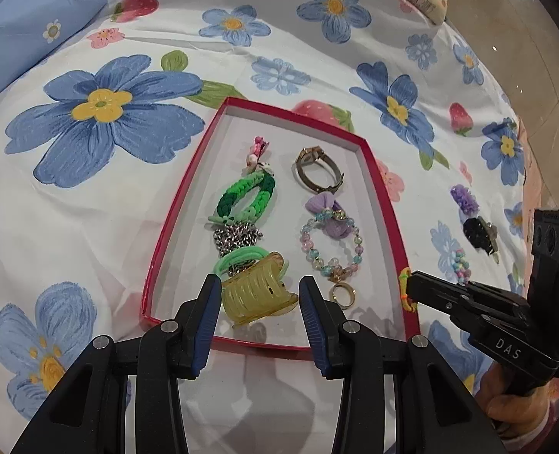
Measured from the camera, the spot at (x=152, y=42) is 0.293 metres away.
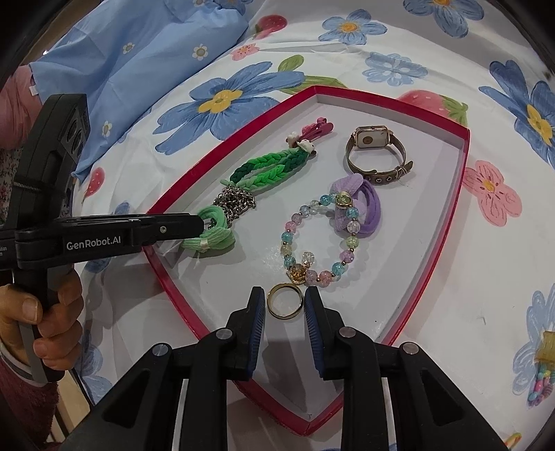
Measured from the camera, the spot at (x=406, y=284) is 0.117 metres away.
